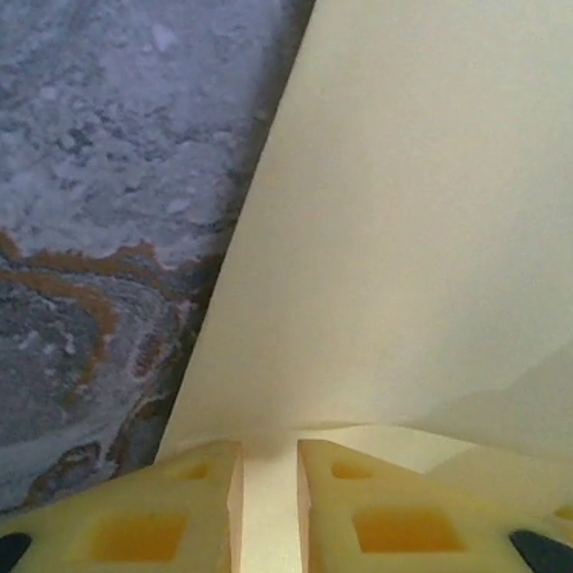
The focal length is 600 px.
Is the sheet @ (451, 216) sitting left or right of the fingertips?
right

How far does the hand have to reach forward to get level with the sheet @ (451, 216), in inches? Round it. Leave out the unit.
1

